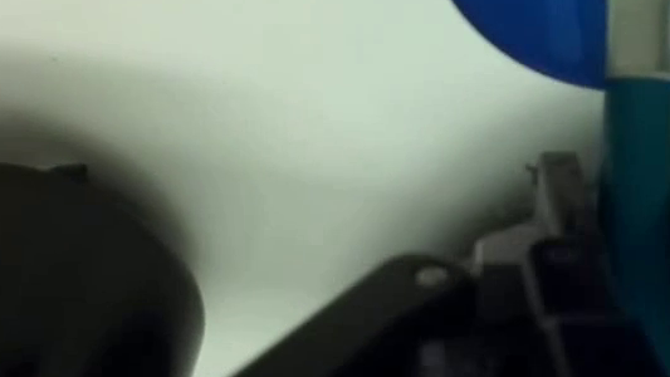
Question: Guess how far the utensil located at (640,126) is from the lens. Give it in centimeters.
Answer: 14.4

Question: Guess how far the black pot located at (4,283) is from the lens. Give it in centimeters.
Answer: 25.0

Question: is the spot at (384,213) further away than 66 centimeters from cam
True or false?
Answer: False

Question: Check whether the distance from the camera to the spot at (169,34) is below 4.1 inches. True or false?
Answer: False

